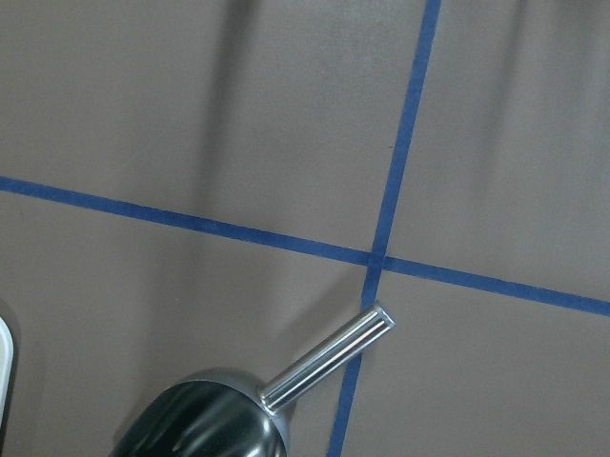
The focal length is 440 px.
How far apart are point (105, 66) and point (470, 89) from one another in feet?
0.83

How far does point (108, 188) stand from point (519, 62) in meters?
0.30

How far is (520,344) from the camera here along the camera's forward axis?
307mm

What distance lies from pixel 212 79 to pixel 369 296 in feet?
0.61

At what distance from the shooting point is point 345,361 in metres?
0.26

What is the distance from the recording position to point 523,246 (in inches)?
11.94

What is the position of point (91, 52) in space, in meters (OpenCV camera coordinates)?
(-0.150, -0.122, 0.307)

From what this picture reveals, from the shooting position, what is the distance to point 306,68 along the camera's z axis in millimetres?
302

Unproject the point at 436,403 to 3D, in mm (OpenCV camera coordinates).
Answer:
(92, 125, 311)

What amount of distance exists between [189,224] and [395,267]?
14.8cm

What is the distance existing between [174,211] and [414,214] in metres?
0.17

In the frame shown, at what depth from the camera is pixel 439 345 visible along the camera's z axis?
0.31 m

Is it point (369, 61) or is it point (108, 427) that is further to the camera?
point (108, 427)

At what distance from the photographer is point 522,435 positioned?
1.018 ft

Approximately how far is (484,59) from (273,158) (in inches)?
6.22

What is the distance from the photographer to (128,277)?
315 mm

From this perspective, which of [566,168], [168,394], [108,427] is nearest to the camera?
[168,394]

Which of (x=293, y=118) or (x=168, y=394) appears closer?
(x=168, y=394)

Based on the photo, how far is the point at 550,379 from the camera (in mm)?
307

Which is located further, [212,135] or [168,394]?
[212,135]

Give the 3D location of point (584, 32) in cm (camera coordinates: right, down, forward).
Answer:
(18.7, -13.1, 29.4)

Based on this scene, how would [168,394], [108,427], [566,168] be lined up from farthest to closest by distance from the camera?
[108,427], [566,168], [168,394]

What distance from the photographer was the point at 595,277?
30.3cm
